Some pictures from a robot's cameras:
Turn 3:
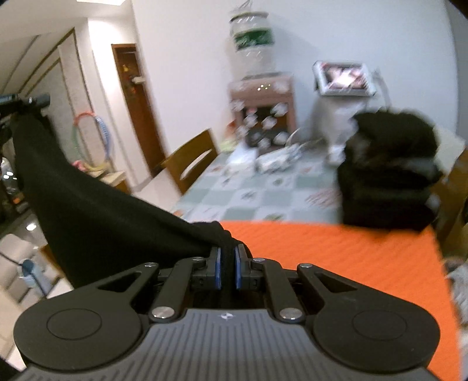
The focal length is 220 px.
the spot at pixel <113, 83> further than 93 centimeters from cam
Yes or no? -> yes
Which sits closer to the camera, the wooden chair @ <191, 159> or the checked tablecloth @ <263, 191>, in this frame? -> the checked tablecloth
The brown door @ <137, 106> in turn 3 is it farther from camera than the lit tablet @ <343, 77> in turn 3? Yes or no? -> yes
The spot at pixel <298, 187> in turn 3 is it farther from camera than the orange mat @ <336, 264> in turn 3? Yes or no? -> yes
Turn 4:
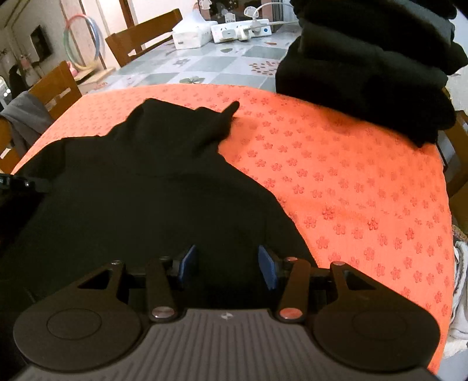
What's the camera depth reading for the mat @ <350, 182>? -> around 20.1 centimeters
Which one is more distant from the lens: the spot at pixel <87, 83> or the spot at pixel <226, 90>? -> the spot at pixel <87, 83>
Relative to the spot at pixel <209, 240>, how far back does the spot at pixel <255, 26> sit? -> around 34.0 centimeters
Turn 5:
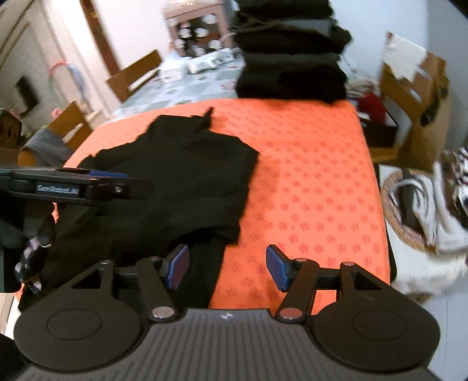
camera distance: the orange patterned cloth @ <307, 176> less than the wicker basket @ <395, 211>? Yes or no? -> yes
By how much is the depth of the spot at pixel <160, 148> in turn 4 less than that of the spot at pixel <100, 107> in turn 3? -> 206.7 centimeters
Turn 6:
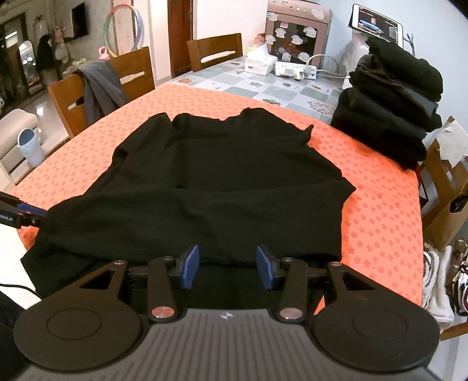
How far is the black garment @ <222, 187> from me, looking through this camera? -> around 32.9 centimeters
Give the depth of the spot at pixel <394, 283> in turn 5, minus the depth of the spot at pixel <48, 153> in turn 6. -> -124.7 centimeters
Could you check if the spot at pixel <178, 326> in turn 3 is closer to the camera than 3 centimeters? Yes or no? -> no
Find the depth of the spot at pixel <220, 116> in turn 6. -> around 50.1 centimeters
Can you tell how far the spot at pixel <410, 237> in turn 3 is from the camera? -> around 39.1 centimeters
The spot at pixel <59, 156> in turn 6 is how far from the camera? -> around 39.1 centimeters
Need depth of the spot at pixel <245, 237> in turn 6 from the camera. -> around 26.0 centimeters
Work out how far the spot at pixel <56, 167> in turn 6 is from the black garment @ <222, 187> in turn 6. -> around 37.3 centimeters
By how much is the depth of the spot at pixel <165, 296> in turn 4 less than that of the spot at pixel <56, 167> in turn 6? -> 30.0 centimeters
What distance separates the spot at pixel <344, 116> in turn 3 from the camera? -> around 61.9 centimeters
